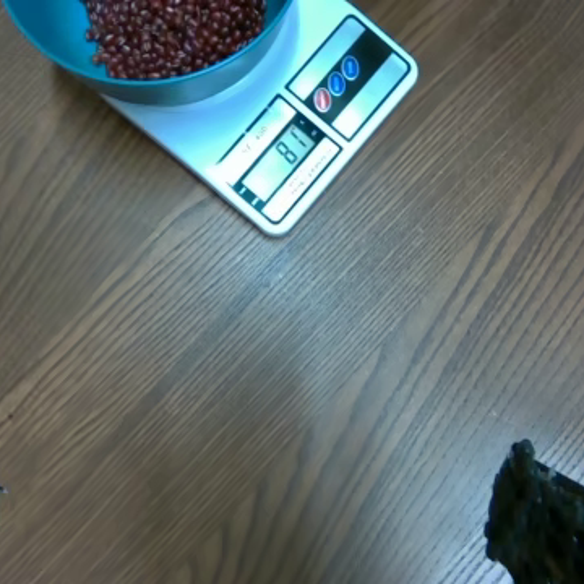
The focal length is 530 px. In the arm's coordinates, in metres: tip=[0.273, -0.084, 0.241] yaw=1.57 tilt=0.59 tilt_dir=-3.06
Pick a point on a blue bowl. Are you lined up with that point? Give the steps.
Blue bowl: at (62, 39)
Going straight down, the gripper lands at: (270, 396)
Error right in the picture: about -0.123 m
Error up in the picture: about 0.209 m
Picture right, in the arm's axes = (cos(yaw), sin(yaw)) = (cos(1.57), sin(1.57)) = (0.001, 1.000)
Picture up, in the arm's axes = (-sin(yaw), cos(yaw)) = (-1.000, 0.001)
Move = error right * picture right + error up * picture up = -0.123 * (0.001, 1.000) + 0.209 * (-1.000, 0.001) = (-0.209, -0.123) m
Goal = tip + move = (0.273, -0.084) + (-0.209, -0.123) = (0.064, -0.207) m
Distance to move = sqrt((-0.209)^2 + (-0.123)^2) = 0.243 m
Lined up (within 0.02 m)? 0.243 >= 0.02, so no
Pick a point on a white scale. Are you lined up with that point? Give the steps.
White scale: at (322, 112)
Going straight down, the gripper lands at: (270, 396)
Error right in the picture: about 0.033 m
Error up in the picture: about 0.184 m
Picture right, in the arm's axes = (cos(yaw), sin(yaw)) = (cos(1.57), sin(1.57)) = (0.001, 1.000)
Picture up, in the arm's axes = (-sin(yaw), cos(yaw)) = (-1.000, 0.001)
Move = error right * picture right + error up * picture up = 0.033 * (0.001, 1.000) + 0.184 * (-1.000, 0.001) = (-0.184, 0.033) m
Goal = tip + move = (0.273, -0.084) + (-0.184, 0.033) = (0.089, -0.051) m
Distance to move = sqrt((-0.184)^2 + 0.033^2) = 0.187 m
Lined up (within 0.02 m)? 0.187 >= 0.02, so no
